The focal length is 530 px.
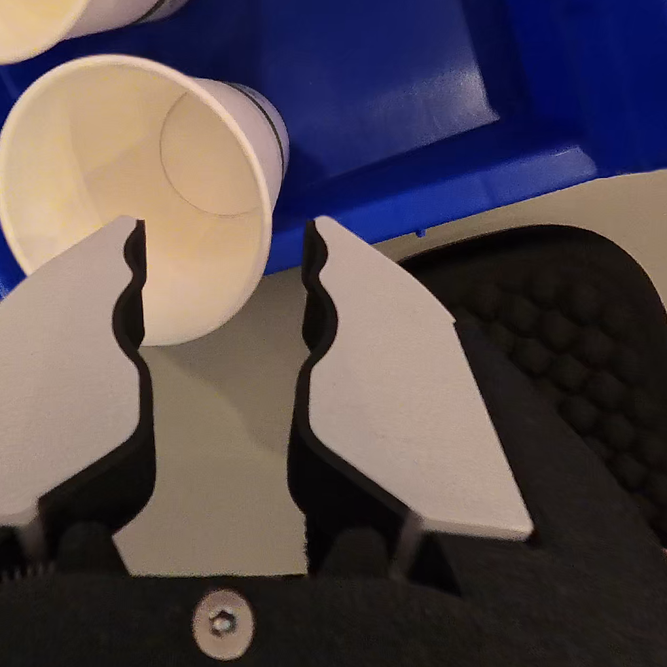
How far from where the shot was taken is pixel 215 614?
5.5 centimetres

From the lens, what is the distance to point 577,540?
72 mm

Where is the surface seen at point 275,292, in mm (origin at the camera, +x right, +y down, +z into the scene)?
(-33, -23, 275)

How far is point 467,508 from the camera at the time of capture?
7.2cm

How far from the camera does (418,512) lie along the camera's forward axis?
0.232ft

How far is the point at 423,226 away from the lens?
20.0 centimetres

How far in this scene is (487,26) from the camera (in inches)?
8.12

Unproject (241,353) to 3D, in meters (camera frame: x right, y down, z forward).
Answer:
(-0.055, 0.009, 0.295)

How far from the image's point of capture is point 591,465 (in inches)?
3.18

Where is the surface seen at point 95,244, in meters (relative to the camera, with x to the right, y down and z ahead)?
(-0.051, -0.019, 0.103)

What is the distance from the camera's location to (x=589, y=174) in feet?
0.609

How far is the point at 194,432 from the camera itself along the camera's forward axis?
32.7 cm
